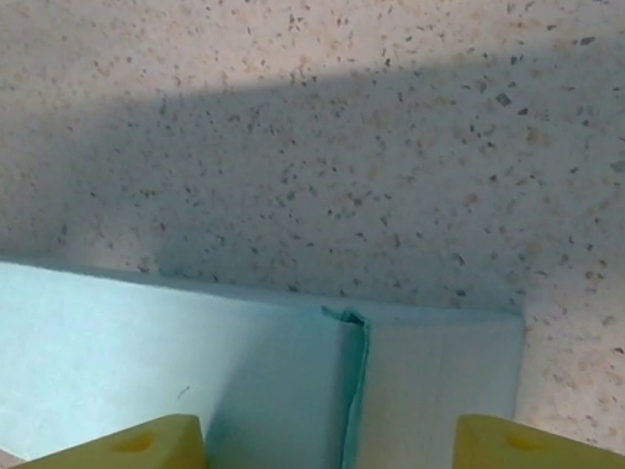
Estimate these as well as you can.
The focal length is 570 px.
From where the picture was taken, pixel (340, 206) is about 0.206 metres away.
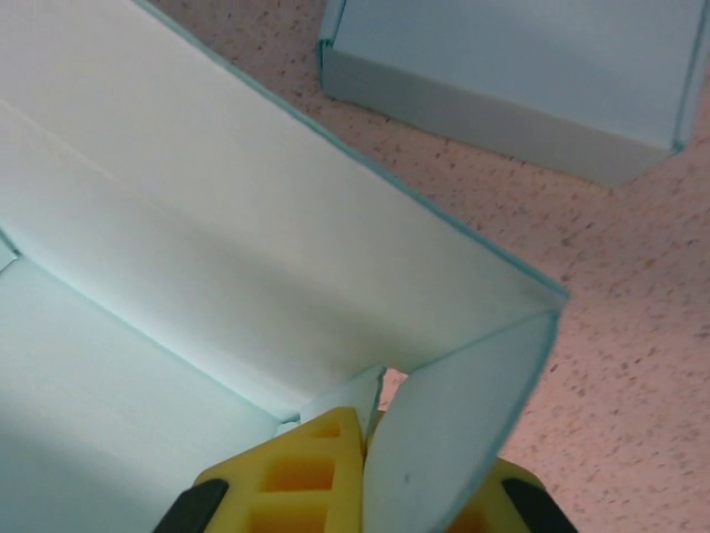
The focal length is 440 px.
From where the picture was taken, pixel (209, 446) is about 0.185 metres away.
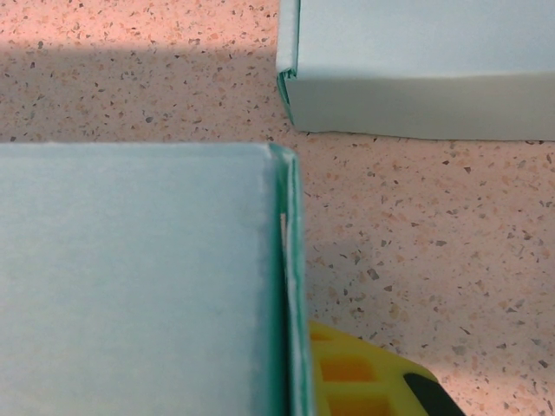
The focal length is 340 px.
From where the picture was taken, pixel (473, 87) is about 0.102 metres away.
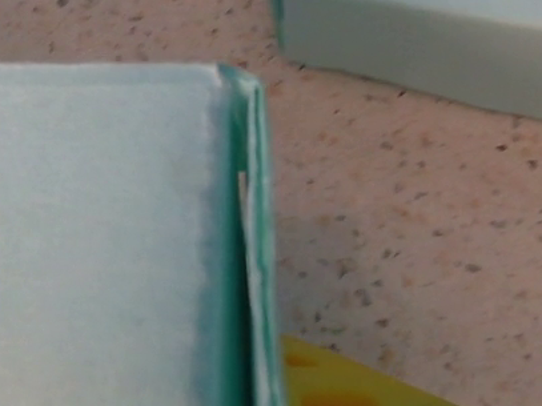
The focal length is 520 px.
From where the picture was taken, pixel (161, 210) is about 0.042 metres away.
